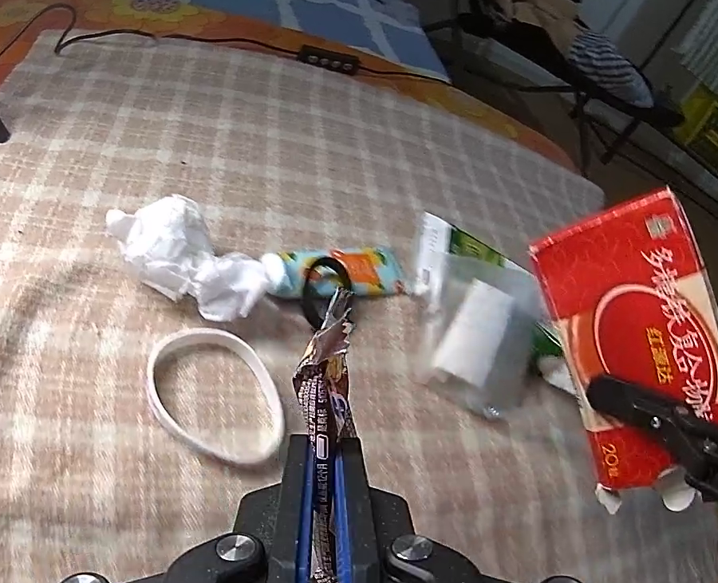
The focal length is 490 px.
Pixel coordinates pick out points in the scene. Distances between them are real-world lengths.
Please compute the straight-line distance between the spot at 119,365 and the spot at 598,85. Estimated: 1158 mm.
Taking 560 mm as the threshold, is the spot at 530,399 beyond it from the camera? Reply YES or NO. NO
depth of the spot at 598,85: Depth: 988 mm.
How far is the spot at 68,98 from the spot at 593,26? Estimated: 2170 mm.
